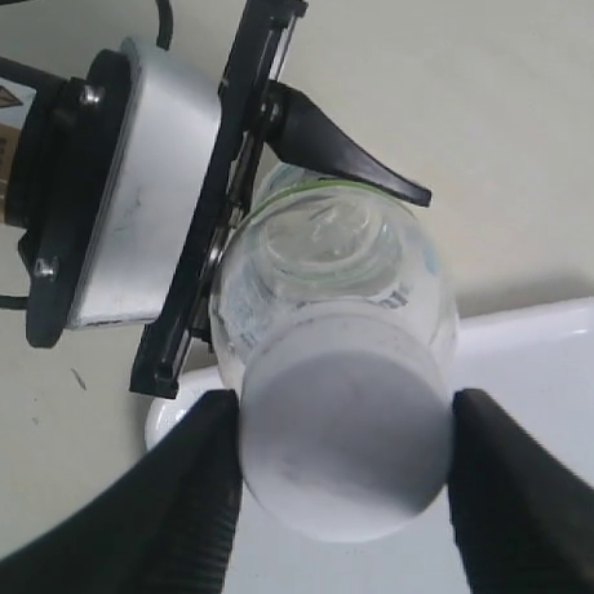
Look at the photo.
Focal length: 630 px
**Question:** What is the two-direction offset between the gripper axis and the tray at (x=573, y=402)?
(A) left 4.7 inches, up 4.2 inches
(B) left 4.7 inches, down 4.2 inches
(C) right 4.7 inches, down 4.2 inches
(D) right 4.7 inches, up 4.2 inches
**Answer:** C

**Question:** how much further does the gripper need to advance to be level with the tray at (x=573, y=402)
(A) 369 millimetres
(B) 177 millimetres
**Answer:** B

